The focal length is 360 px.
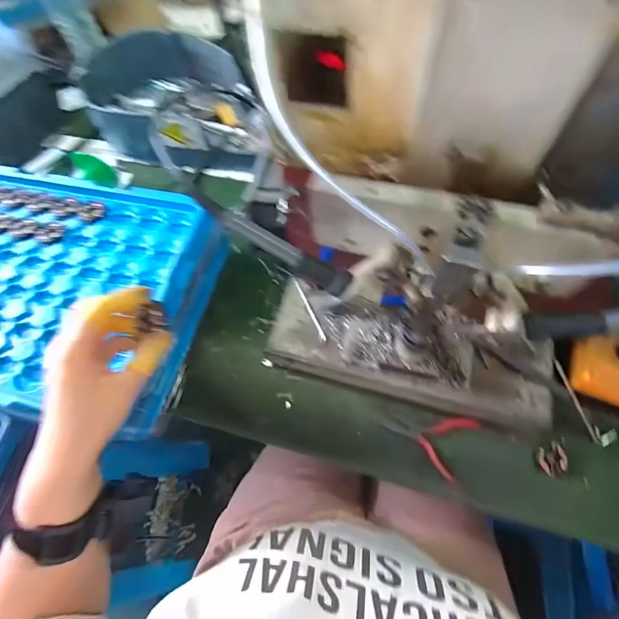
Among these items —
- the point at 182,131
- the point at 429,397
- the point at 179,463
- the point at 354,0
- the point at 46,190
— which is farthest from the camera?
the point at 179,463

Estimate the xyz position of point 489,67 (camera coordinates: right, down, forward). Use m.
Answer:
(0.082, -0.110, 0.164)

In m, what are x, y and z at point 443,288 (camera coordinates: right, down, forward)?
(0.080, -0.013, 0.217)

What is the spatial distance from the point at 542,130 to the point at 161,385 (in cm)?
39.2

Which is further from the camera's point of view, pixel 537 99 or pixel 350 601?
pixel 350 601

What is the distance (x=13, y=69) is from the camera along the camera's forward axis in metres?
0.697

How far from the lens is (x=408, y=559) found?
0.321 m

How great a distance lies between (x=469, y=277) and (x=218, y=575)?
286 mm

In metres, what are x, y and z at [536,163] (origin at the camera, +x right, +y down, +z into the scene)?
(0.127, -0.082, 0.202)

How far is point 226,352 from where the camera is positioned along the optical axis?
0.464m

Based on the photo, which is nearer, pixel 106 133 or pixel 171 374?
pixel 171 374

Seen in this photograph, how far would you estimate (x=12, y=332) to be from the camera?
0.389 metres

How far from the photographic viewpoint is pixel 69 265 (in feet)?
1.384

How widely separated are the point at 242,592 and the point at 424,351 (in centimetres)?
24.6

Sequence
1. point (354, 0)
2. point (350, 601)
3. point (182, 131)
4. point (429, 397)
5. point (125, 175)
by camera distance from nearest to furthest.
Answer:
point (354, 0) → point (350, 601) → point (429, 397) → point (182, 131) → point (125, 175)

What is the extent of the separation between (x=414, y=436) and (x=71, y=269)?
16.98 inches

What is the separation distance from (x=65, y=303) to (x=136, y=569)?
0.773 m

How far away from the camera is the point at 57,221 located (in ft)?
1.451

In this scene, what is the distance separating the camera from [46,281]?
418mm

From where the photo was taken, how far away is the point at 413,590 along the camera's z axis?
28.6cm

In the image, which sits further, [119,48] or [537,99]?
[119,48]

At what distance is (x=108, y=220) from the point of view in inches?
17.29

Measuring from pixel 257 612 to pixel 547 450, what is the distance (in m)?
0.313
